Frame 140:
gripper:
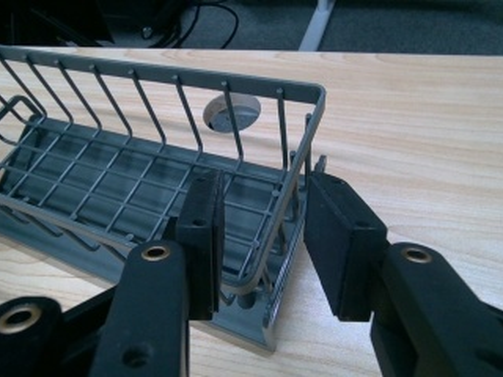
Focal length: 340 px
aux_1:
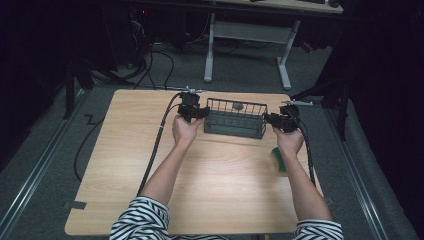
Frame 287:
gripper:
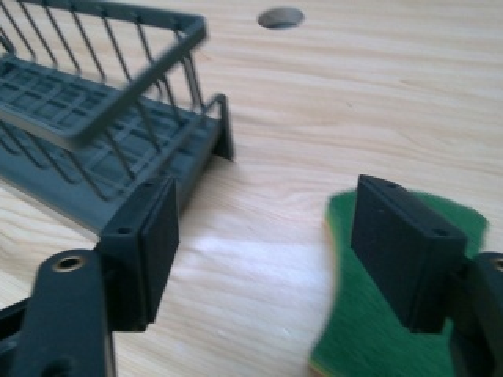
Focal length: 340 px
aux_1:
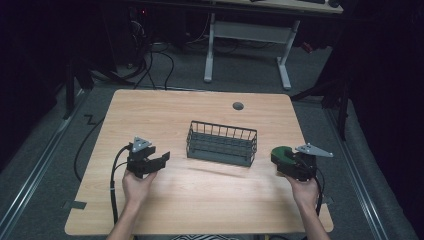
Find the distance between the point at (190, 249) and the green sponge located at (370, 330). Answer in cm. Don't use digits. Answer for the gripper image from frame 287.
Eleven centimetres
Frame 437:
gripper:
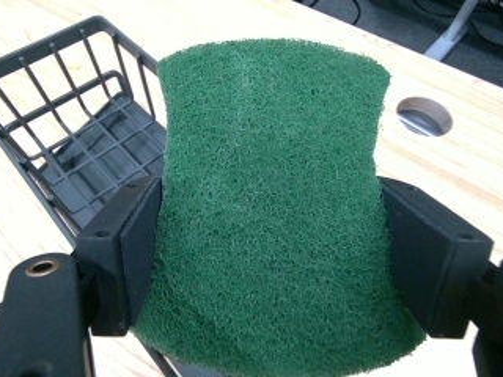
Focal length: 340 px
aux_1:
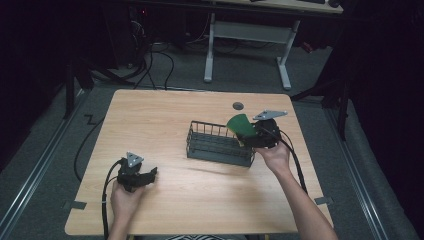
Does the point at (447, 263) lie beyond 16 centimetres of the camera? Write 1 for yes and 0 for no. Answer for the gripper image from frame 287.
0
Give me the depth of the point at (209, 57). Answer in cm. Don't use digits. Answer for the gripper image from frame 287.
Thirty-three centimetres
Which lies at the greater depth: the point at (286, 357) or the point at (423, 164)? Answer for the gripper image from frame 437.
The point at (423, 164)
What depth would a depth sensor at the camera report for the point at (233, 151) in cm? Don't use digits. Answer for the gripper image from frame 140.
Twenty-seven centimetres
